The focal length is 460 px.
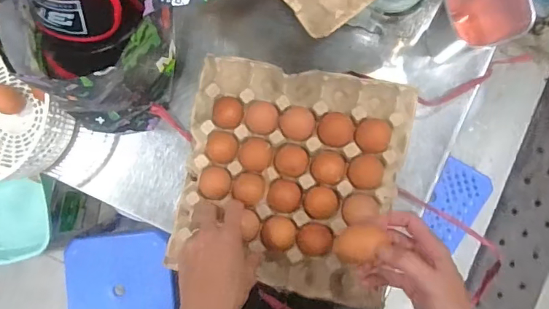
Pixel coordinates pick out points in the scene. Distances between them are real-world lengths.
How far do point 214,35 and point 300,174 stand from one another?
253 mm

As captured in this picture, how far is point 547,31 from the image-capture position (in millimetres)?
1418

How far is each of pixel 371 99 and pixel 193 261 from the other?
33.5 centimetres

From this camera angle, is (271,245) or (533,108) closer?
(271,245)

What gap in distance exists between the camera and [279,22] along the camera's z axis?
2.204 ft

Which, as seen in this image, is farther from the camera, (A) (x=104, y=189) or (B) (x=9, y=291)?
(B) (x=9, y=291)

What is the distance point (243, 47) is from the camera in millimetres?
701

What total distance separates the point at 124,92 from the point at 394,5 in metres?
0.34

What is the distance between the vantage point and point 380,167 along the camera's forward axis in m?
0.61

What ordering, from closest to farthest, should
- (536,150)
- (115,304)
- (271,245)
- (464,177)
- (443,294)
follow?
1. (443,294)
2. (271,245)
3. (115,304)
4. (464,177)
5. (536,150)

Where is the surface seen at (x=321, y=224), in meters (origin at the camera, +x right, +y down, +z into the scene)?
(0.058, 0.089, 0.604)

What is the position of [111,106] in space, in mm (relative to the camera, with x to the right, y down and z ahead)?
(-194, -58, 538)

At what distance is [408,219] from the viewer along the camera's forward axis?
1.740ft

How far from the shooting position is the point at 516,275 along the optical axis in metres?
1.43

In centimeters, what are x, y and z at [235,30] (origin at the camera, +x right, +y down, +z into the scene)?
(-6.0, -18.4, 68.6)

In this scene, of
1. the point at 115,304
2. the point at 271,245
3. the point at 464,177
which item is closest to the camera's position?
the point at 271,245

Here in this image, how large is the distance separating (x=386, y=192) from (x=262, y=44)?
0.921 ft

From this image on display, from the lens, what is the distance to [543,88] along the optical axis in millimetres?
1471

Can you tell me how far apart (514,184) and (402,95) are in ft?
3.27

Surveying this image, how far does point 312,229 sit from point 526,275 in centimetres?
109.1

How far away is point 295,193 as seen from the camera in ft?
2.00

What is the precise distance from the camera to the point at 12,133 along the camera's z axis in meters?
0.71

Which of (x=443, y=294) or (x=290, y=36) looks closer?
(x=443, y=294)
